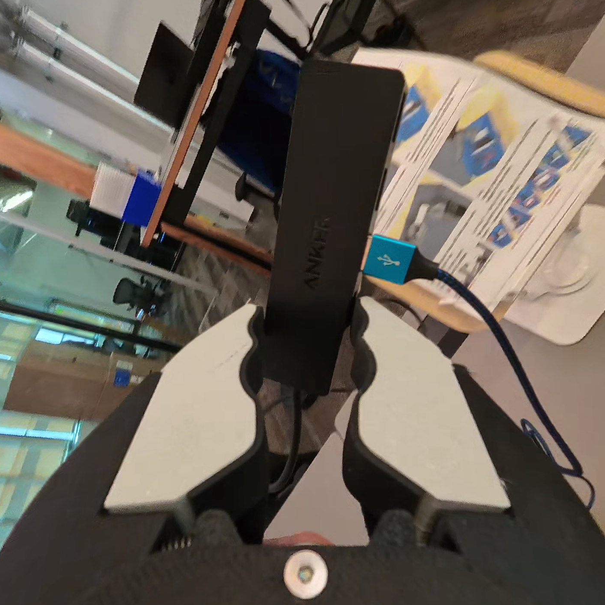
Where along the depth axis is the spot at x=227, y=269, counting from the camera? roughly 444.5 cm
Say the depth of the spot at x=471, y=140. roughly 50.4 cm
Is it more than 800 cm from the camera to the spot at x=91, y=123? no
